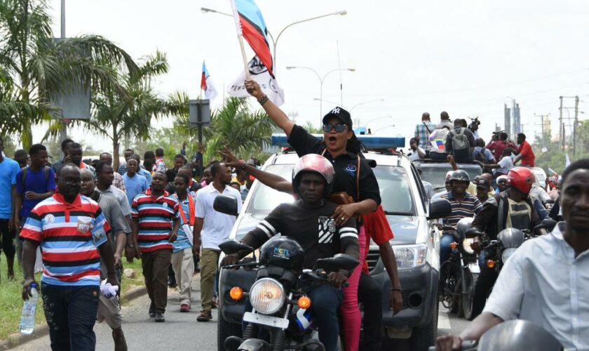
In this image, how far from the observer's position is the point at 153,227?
11.2m

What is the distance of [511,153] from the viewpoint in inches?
862

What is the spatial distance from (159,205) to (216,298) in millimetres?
1916

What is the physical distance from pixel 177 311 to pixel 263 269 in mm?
7191

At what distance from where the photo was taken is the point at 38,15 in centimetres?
1984

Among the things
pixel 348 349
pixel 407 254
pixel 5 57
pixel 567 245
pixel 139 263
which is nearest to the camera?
pixel 567 245

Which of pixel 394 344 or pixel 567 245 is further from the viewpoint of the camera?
pixel 394 344

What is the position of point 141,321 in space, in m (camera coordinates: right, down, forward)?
(-1.78, 1.70, 11.50)

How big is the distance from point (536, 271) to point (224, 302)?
4447mm

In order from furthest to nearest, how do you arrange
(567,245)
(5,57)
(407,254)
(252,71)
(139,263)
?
1. (5,57)
2. (139,263)
3. (252,71)
4. (407,254)
5. (567,245)

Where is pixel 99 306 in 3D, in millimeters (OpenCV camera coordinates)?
(-1528, 1023, 7750)

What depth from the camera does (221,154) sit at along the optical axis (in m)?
7.34

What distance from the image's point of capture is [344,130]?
6.84 metres

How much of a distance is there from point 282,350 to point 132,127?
1043 inches

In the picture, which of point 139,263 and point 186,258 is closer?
point 186,258

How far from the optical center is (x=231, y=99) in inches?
1369

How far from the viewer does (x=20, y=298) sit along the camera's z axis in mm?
11594

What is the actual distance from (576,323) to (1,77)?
44.2 ft

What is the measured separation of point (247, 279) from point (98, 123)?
23867mm

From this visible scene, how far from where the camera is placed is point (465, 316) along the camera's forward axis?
11.6m

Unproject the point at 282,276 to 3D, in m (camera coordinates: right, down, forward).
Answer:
(-0.06, 0.55, 5.34)

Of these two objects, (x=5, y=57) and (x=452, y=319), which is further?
(x=5, y=57)

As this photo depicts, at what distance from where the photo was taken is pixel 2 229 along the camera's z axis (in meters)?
13.7
